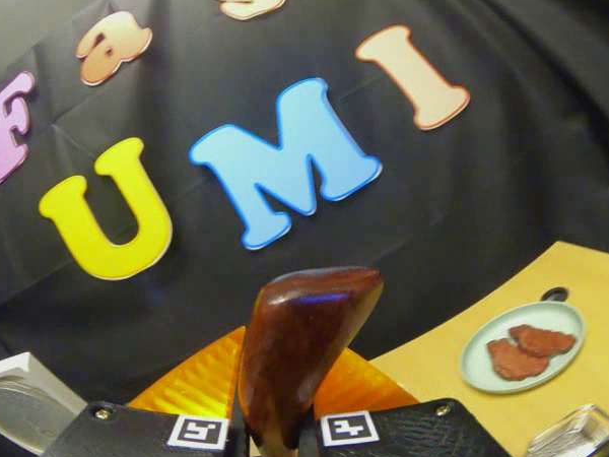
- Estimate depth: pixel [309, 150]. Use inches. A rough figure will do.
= 26
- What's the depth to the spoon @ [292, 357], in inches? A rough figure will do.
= 3
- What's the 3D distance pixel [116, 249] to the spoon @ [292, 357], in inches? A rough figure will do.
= 29
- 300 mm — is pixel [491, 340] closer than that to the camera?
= no
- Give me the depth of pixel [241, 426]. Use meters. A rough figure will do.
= 0.08
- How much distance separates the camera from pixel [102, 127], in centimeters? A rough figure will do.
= 64
